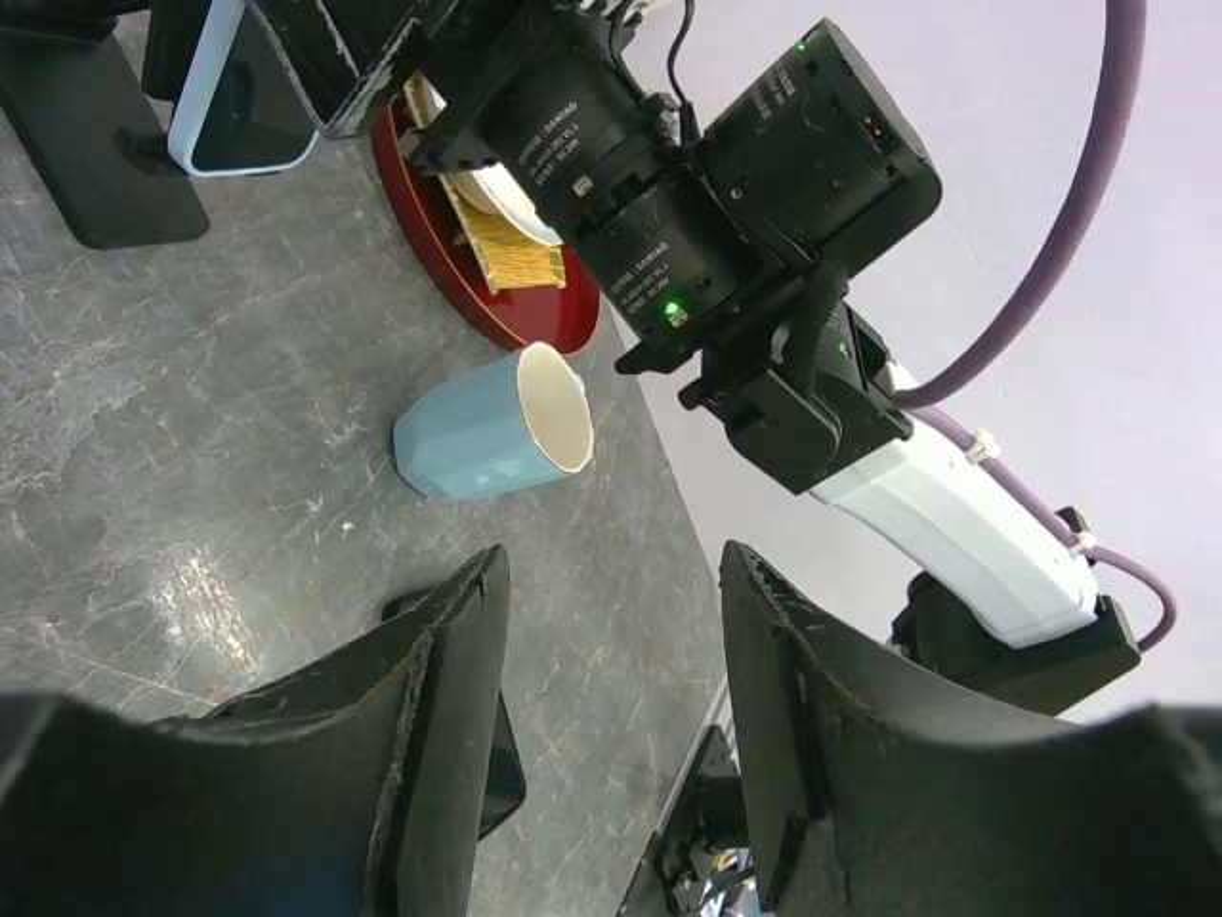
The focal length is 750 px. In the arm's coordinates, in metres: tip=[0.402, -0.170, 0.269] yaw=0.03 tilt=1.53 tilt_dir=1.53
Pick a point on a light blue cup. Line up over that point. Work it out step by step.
Light blue cup: pixel (506, 428)
Where the gripper would land: (6, 741)
Gap right in the image ≈ 0.138 m
Gap up in the image ≈ 0.188 m
Image right, in the arm's axes = (cos(yaw), sin(yaw)) = (cos(0.03), sin(0.03)) = (1.000, 0.030)
Image up, in the arm's axes = (-sin(yaw), cos(yaw)) = (-0.030, 1.000)
Move = gap right · image right + gap up · image up = 0.138 · (1.000, 0.030) + 0.188 · (-0.030, 1.000) = (0.132, 0.192) m
Goal = tip + move = (0.402, -0.170) + (0.132, 0.192) = (0.534, 0.022) m
Length of the move = √(0.132² + 0.192²) = 0.233 m
Lined up to begin with (within 0.02 m)? 0.233 ≥ 0.02, so no
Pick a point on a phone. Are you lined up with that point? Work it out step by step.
Phone: pixel (239, 123)
Where the gripper would land: (6, 741)
Gap right in the image ≈ -0.052 m (measured parallel to the ground, though from here the point appears right of the landing spot)
Gap up in the image ≈ 0.224 m
Image right, in the arm's axes = (cos(yaw), sin(yaw)) = (cos(0.03), sin(0.03)) = (1.000, 0.030)
Image up, in the arm's axes = (-sin(yaw), cos(yaw)) = (-0.030, 1.000)
Move = gap right · image right + gap up · image up = -0.052 · (1.000, 0.030) + 0.224 · (-0.030, 1.000) = (-0.059, 0.222) m
Goal = tip + move = (0.402, -0.170) + (-0.059, 0.222) = (0.343, 0.052) m
Length of the move = √((-0.059)² + 0.222²) = 0.230 m
Lined up (within 0.02 m)? 0.230 ≥ 0.02, so no
